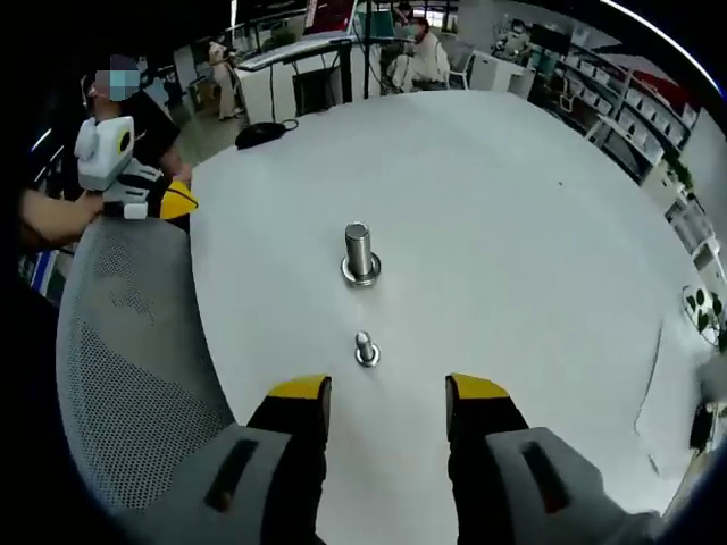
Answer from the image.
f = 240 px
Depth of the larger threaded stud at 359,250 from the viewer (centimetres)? ~19.3 centimeters
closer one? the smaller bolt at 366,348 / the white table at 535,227 The smaller bolt
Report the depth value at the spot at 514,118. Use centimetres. ~51.0 centimeters
